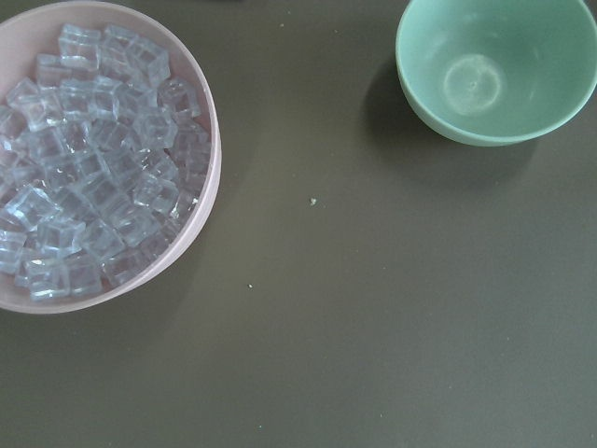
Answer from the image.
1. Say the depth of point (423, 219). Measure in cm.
around 33.2 cm
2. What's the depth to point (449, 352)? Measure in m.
around 0.314 m
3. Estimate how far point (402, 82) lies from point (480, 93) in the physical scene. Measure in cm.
around 8.2 cm
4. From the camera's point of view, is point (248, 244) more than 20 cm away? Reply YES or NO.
YES
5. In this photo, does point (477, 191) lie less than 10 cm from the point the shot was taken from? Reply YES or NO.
NO
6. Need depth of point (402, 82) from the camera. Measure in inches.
around 11.6 in
